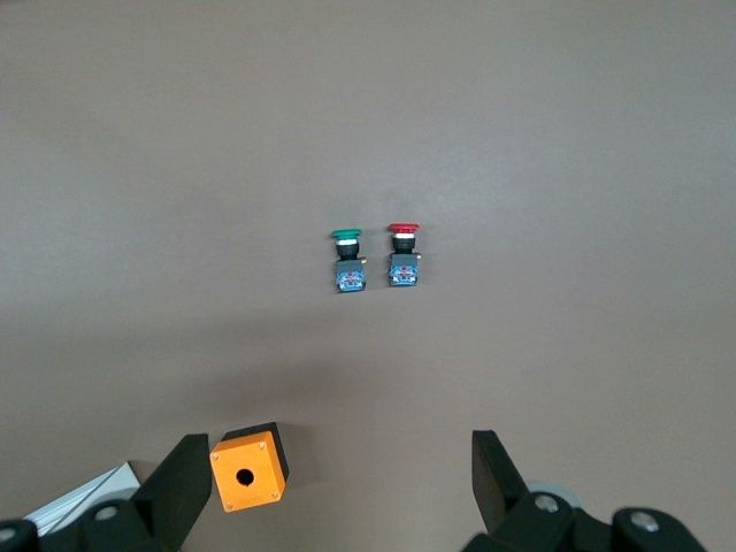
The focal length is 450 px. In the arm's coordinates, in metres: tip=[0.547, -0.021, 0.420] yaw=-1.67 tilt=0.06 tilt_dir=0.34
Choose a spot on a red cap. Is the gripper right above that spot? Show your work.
Red cap: pixel (399, 227)
Going straight down, the gripper lands at: (368, 304)
Error right in the image ≈ 0.040 m
Error up in the image ≈ 0.099 m
Image right, in the arm's axes = (cos(yaw), sin(yaw)) = (cos(-1.67), sin(-1.67)) = (-0.099, -0.995)
Image up, in the arm's axes = (-sin(yaw), cos(yaw)) = (0.995, -0.099)
Move = error right × image right + error up × image up = 0.040 × (-0.099, -0.995) + 0.099 × (0.995, -0.099) = (0.095, -0.050) m
Target = tip + move = (0.547, -0.021) + (0.095, -0.050) = (0.642, -0.071) m
Distance to move = √(0.095² + (-0.050)²) = 0.107 m
Lined up (within 0.02 m)? 0.107 ≥ 0.02, so no
